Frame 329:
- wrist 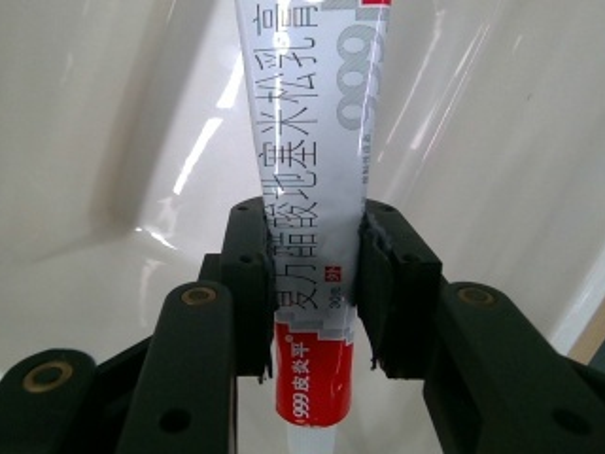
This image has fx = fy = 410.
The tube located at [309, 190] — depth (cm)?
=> 9.3 centimeters
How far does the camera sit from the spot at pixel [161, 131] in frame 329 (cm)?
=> 21.3 centimeters
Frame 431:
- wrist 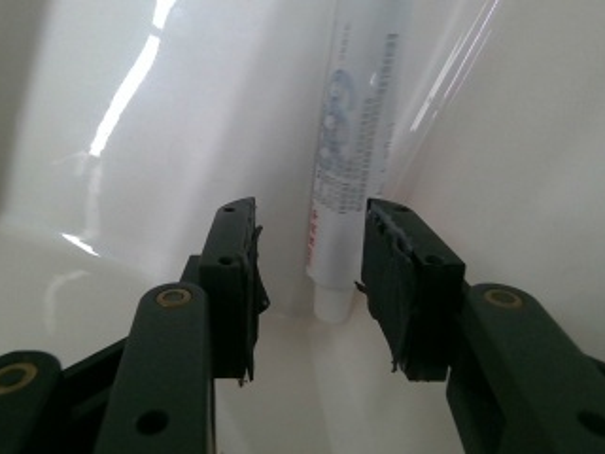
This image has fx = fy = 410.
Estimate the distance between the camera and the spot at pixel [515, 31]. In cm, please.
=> 13.5 centimeters
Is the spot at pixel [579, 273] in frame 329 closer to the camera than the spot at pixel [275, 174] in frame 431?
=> Yes
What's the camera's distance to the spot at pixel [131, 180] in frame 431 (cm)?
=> 14.3 centimeters
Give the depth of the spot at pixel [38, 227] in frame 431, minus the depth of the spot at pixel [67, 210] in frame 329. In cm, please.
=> -5.2 centimeters
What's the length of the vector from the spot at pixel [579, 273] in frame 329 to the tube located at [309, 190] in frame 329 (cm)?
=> 7.6 centimeters
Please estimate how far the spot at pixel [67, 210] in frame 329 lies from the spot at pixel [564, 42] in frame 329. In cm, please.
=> 23.3 centimeters
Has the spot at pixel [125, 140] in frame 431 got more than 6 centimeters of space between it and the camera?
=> Yes
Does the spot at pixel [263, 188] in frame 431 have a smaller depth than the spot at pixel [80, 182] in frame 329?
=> Yes
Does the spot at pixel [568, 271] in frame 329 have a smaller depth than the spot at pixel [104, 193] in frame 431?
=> Yes
